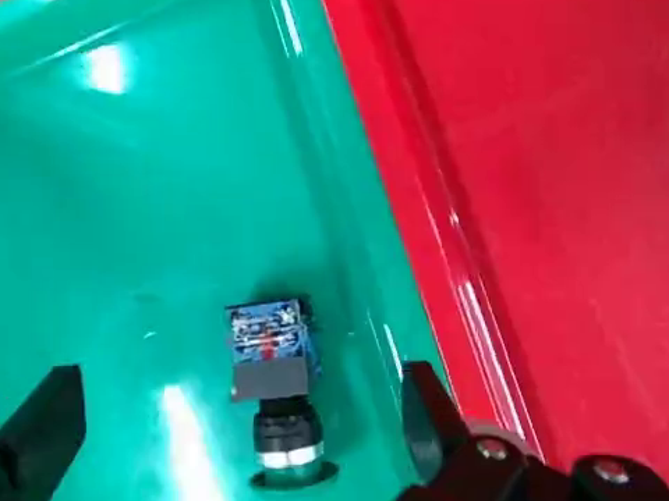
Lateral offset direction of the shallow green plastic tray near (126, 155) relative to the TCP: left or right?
left
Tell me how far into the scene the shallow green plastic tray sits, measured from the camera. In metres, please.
0.286 m
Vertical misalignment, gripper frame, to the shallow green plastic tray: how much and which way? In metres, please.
up 0.052 m
